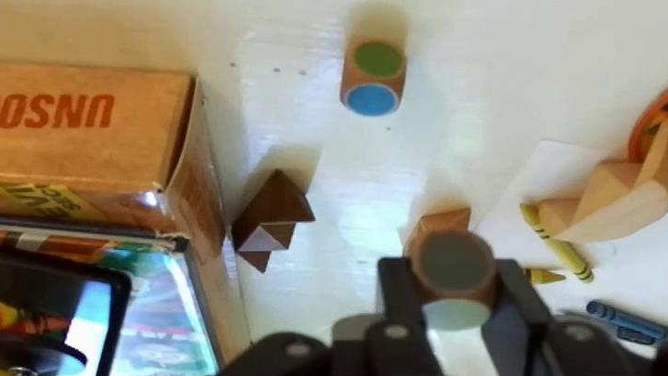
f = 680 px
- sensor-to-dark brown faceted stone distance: 30 cm
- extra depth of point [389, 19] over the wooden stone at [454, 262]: 7 cm
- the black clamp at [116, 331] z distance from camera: 25 cm
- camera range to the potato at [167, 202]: not visible
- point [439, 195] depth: 31 cm
